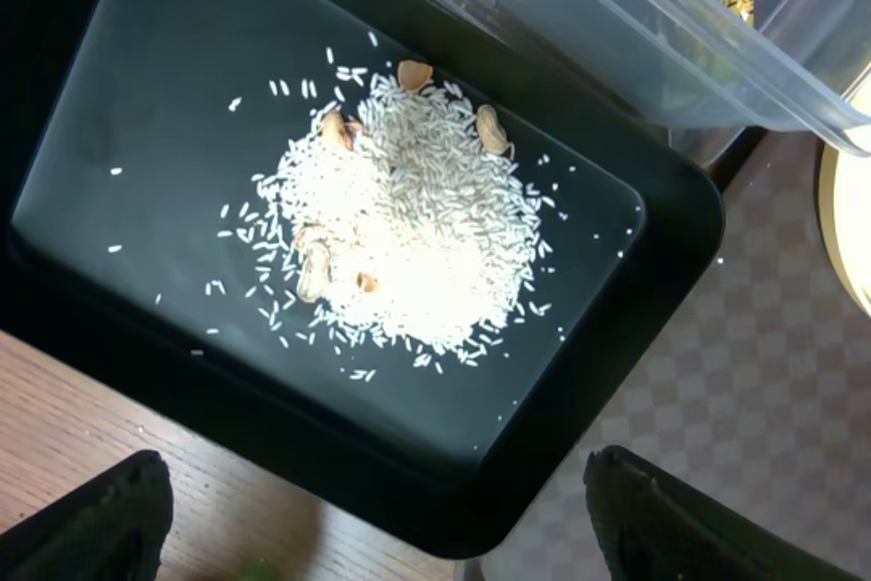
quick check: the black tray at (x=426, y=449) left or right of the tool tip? Right, I think.
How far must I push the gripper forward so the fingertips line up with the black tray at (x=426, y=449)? That'd be 125 mm.
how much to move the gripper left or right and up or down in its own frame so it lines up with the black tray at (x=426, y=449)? It's 26 mm right and 109 mm down.
